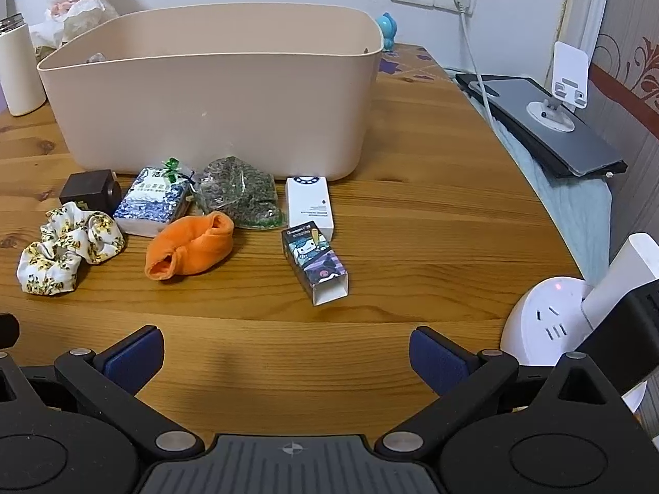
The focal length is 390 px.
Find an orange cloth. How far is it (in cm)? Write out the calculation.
Pixel: (191, 253)
Edges: (146, 254), (232, 237)
Size in the image = sqrt((232 - 146)^2 + (254 - 237)^2) = 88 px
Actual size: about 5.9 cm
Depth = focal length * actual size / size in the image = 390 * 5.9 / 88 = 26.1 cm
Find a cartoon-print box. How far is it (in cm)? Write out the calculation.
Pixel: (315, 268)
Edges: (295, 226), (336, 299)
Size in the image = sqrt((336 - 295)^2 + (299 - 226)^2) = 84 px
Actual size: about 5.5 cm
Depth = focal length * actual size / size in the image = 390 * 5.5 / 84 = 25.5 cm
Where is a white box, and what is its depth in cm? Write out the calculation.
Pixel: (310, 204)
Edges: (287, 209), (331, 207)
Size in the image = sqrt((331 - 287)^2 + (209 - 207)^2) = 44 px
Actual size: about 3.2 cm
Depth = focal length * actual size / size in the image = 390 * 3.2 / 44 = 28.4 cm
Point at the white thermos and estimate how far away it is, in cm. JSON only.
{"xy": [16, 67], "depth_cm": 41.2}
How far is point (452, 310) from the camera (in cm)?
23.7
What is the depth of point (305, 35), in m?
0.398
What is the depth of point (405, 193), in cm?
32.4
